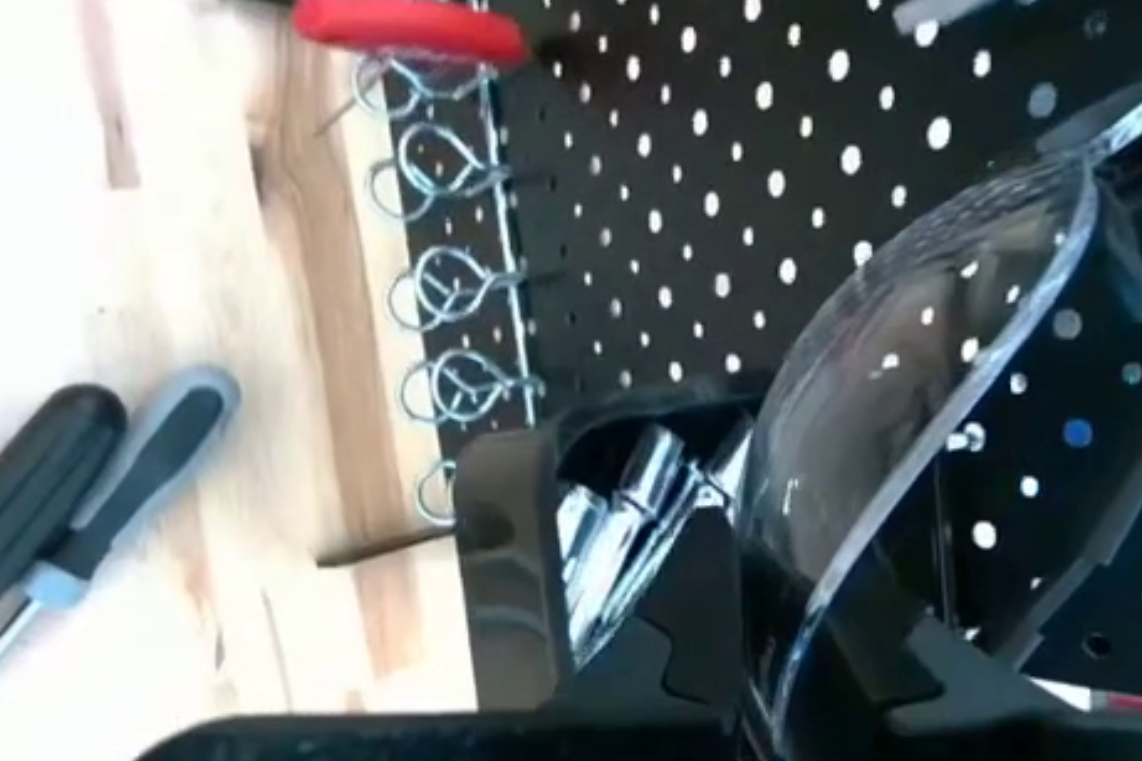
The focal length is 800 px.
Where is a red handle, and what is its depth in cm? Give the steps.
Location: (372, 23)
Endpoints: (293, 13), (524, 38)
Size in pixels = √((524 - 293)² + (38 - 13)²) = 232 px
True size ≈ 7.7 cm
Distance = focal length · true size / size in pixels = 800 · 7.7 / 232 = 26.6 cm
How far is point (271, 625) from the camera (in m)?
0.350
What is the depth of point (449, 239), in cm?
34.1
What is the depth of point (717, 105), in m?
0.243
